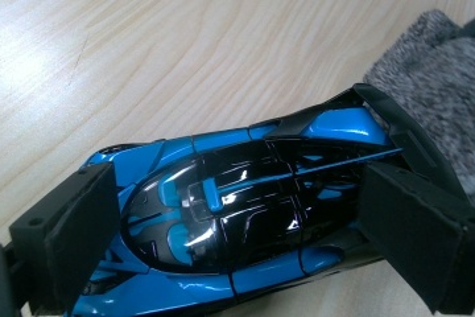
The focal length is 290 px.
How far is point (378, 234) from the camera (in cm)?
8.0
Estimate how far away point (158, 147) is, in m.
0.114
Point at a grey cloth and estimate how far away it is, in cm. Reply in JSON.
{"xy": [430, 71], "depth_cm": 13.8}
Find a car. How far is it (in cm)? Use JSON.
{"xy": [239, 196], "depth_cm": 9.2}
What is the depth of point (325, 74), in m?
0.175
